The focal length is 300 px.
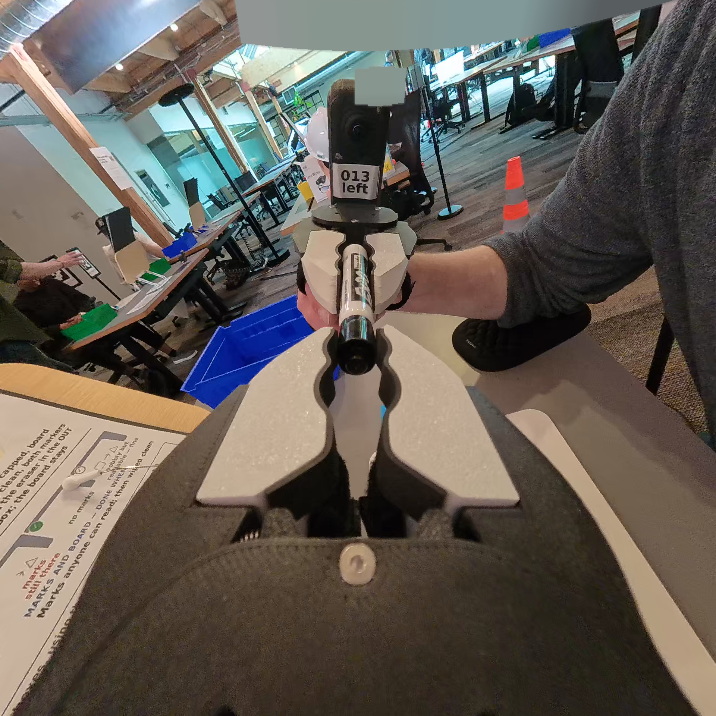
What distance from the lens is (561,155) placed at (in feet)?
9.143

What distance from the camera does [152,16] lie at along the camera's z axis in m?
2.940

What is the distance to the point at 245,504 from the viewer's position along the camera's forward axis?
62 mm

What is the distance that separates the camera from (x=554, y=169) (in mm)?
2626

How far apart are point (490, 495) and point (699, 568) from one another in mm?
308

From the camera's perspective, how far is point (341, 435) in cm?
46.2

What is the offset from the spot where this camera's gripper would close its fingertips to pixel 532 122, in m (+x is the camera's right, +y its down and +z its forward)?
(2.301, -3.099, 3.824)

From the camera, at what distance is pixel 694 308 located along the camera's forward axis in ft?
0.754

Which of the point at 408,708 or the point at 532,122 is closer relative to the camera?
the point at 408,708

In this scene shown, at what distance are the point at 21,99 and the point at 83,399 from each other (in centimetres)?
730.0

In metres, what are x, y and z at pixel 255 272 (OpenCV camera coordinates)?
(-1.468, -1.228, 4.291)

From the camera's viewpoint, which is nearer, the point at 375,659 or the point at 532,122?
the point at 375,659

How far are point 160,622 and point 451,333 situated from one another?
52.6 cm

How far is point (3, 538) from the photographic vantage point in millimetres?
201

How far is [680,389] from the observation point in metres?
1.015

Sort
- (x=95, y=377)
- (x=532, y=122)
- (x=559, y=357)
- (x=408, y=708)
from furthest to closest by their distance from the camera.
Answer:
1. (x=532, y=122)
2. (x=95, y=377)
3. (x=559, y=357)
4. (x=408, y=708)

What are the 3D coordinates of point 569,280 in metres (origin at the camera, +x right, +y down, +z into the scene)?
(0.252, -0.092, 0.359)

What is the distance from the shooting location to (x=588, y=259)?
0.330 m

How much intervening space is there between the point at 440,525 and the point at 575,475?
32.6 centimetres

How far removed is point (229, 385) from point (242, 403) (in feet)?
1.682

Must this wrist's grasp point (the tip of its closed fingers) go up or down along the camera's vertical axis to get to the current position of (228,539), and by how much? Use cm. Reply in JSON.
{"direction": "down", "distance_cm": 4.4}

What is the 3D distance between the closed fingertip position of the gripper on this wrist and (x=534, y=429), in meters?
0.304

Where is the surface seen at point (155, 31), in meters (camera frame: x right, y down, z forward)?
(-2.019, -3.258, 2.998)

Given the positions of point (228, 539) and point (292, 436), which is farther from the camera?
point (292, 436)

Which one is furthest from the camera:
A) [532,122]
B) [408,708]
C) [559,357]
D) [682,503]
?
[532,122]

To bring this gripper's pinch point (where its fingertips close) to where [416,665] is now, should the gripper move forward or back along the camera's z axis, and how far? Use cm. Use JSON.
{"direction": "back", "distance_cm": 10.4}

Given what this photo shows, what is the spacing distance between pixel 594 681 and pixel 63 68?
5447mm
